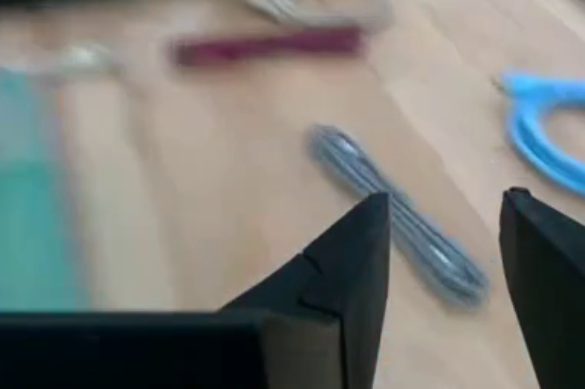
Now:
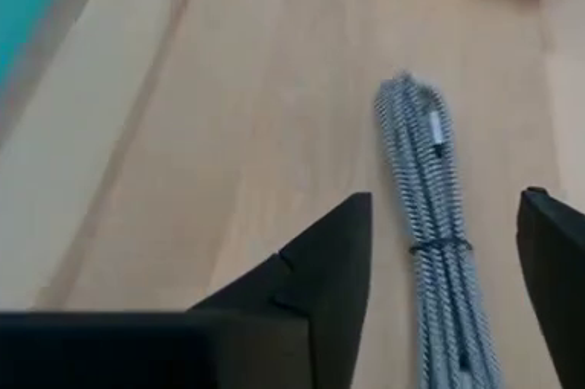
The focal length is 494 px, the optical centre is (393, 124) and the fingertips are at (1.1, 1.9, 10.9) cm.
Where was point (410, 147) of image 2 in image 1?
[349, 166]
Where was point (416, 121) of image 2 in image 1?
[340, 149]
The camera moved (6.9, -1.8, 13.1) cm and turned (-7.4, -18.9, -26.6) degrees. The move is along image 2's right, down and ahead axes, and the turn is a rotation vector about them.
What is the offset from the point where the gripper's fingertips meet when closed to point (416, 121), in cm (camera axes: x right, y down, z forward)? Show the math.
Match in image 1: (340, 149)
Lens distortion: small
Without the rotation = (340, 149) rotated by (7.4, 18.9, 26.6) degrees = (509, 98)
Shift in x = 509 - 416 = 93 px
Pixels from centre = 509 - 393 = 116 px
Depth = (focal length * move right - pixels from centre * move ahead) / shift = (494 * 6.9 - 116 * 13.1) / 93 = (3408.6 - 1519.6) / 93 = 1889 / 93 = 20.3 cm
Right of the camera = (x - centre x) * depth / focal length = (416 - 393) * 20.3 / 494 = 0.9 cm
Down from the camera = (y - centre y) * depth / focal length = (121 - 124) * 20.3 / 494 = -0.1 cm
Offset = (right, down, depth) - fingertips = (0.9, -0.1, 20.3) - (1.1, 1.9, 10.9) = (-0.2, -2.0, 9.4) cm
If I closed now, would that point be between the fingertips? no
